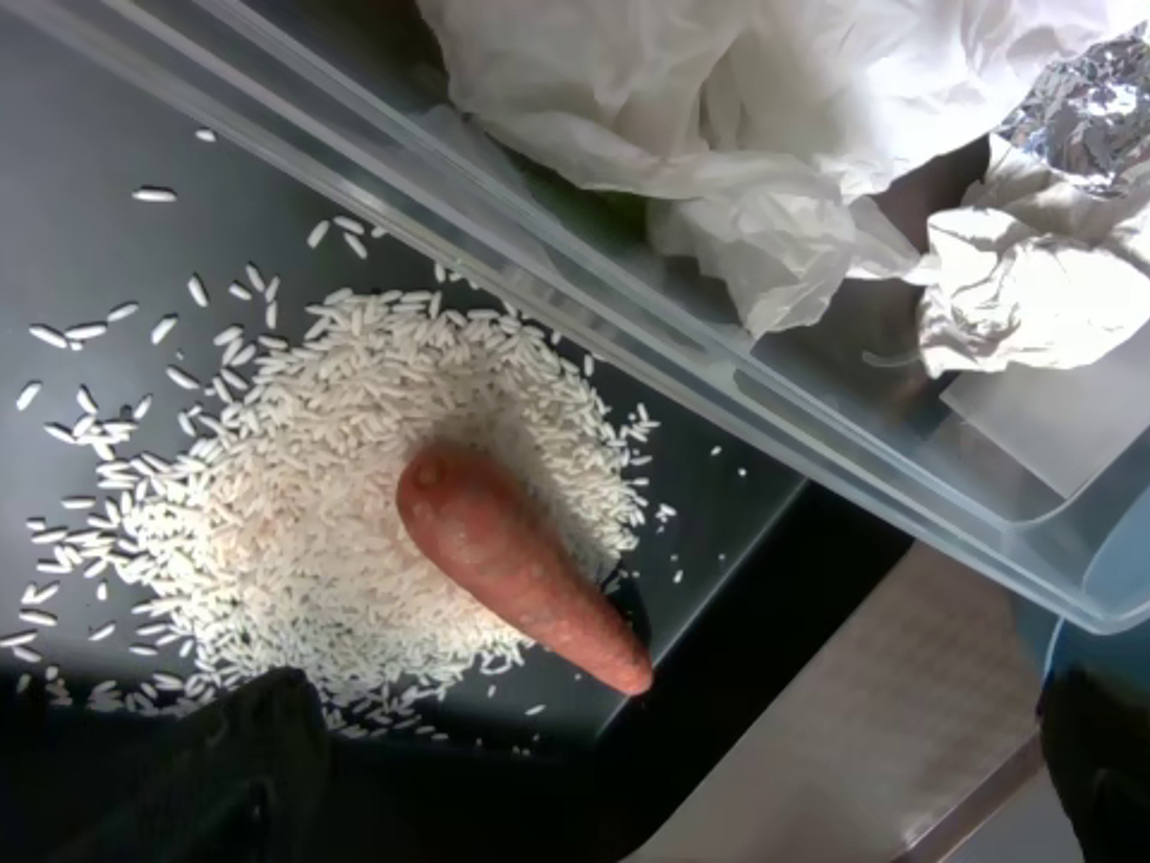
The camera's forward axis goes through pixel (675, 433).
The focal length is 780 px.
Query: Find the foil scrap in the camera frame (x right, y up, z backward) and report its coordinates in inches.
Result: (3.5, 2.6, -5.8)
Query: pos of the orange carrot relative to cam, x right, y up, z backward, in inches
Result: (-1.6, -1.3, -7.6)
